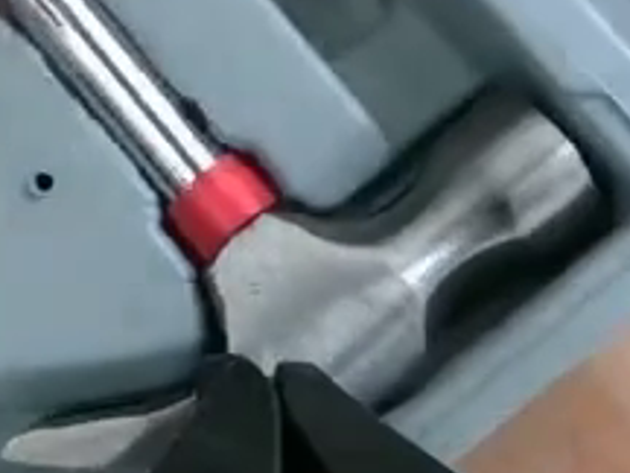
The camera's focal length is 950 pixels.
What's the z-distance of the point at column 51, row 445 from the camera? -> 11.6 centimeters
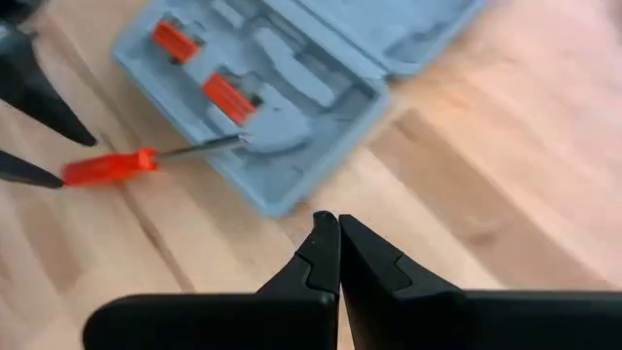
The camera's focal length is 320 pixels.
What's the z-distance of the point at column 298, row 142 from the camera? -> 22.6 centimeters
